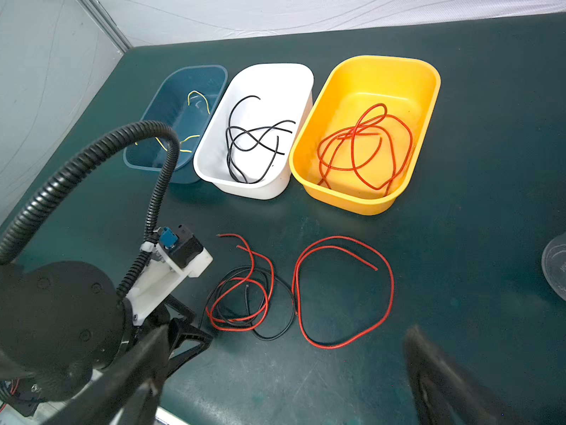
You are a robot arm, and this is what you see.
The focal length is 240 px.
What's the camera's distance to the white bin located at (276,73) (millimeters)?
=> 449
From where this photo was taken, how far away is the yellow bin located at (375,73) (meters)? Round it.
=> 0.40
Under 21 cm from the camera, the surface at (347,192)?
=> no
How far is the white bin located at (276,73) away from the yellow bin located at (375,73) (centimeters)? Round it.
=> 18
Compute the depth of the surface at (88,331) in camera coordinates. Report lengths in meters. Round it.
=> 0.15
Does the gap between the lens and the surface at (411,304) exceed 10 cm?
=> yes
